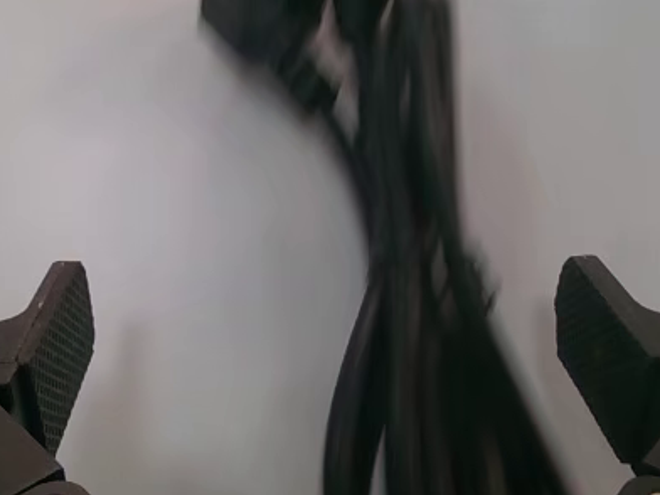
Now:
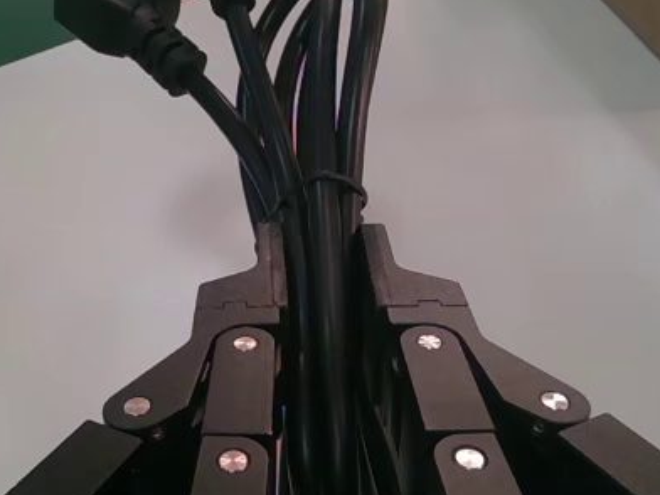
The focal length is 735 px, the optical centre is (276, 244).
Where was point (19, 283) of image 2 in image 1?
out of view
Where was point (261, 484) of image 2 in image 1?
on the gripper
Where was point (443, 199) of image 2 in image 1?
out of view
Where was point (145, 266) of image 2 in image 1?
out of view
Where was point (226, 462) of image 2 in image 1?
on the gripper
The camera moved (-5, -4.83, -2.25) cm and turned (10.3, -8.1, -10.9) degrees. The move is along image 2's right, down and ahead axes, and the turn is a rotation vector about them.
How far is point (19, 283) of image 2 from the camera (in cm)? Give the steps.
In image 1: out of view, so can't triangulate
Estimated depth ≈ 33.7 cm
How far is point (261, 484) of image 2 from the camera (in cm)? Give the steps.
In image 1: it moves with the camera, so can't triangulate
Estimated depth ≈ 9.0 cm
